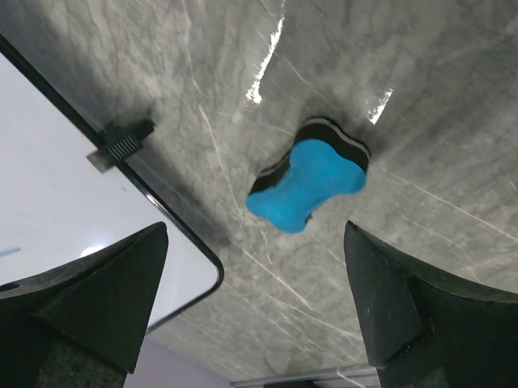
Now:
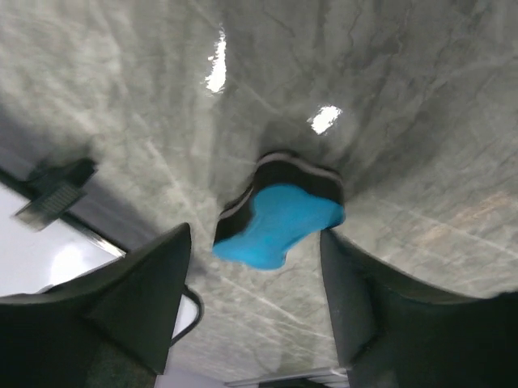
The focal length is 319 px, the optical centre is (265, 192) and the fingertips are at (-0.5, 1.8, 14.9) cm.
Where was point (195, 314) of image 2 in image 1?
[215, 278]
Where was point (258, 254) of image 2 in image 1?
[284, 212]
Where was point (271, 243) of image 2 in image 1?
[297, 202]
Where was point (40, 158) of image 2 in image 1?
[109, 120]
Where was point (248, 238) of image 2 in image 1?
[279, 192]
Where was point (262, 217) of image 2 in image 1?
[295, 170]
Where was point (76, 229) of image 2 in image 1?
[129, 180]
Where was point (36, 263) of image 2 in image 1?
[94, 203]
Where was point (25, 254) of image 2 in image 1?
[88, 193]
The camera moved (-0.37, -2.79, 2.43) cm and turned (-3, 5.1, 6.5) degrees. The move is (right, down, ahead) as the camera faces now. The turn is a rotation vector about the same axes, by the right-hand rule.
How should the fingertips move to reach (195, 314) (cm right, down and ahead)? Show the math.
Same point in image 1: (215, 278)
Lens distortion: small
With the camera's turn undone = (215, 278) rotated by (3, -5.1, -6.5) degrees = (196, 268)
Disparity in y = 268 - 314 = -46 px
Pixels from centre = 268 - 192 = 76 px
Depth = (focal length * move down - pixels from centre * move ahead) / disparity = (319 * (-2.79) - 76 * 2.43) / (-46) = (-890.01 - 184.68) / (-46) = -1074.69 / (-46) = 23.4 cm
Right of the camera = (x - centre x) * depth / focal length = (195 - 265) * 23.4 / 319 = -5.1 cm
Down from the camera = (y - centre y) * depth / focal length = (314 - 192) * 23.4 / 319 = 8.9 cm
From the fingertips = (right, down, depth) - fingertips = (-5.1, 8.9, 23.4) - (-0.5, 1.8, 14.9) = (-4.6, 7.1, 8.5) cm
Between the fingers? no
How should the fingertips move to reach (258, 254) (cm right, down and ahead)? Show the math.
Same point in image 1: (284, 212)
Lens distortion: small
With the camera's turn undone = (284, 212) rotated by (3, -5.1, -6.5) degrees = (257, 195)
Disparity in y = 195 - 254 = -59 px
Pixels from centre = 195 - 192 = 3 px
Depth = (focal length * move down - pixels from centre * move ahead) / disparity = (319 * (-2.79) - 3 * 2.43) / (-59) = (-890.01 - 7.29) / (-59) = -897.3 / (-59) = 15.2 cm
Right of the camera = (x - centre x) * depth / focal length = (258 - 265) * 15.2 / 319 = -0.3 cm
Down from the camera = (y - centre y) * depth / focal length = (254 - 192) * 15.2 / 319 = 3.0 cm
From the fingertips = (right, down, depth) - fingertips = (-0.3, 3.0, 15.2) - (-0.5, 1.8, 14.9) = (0.2, 1.2, 0.3) cm
Between the fingers? yes
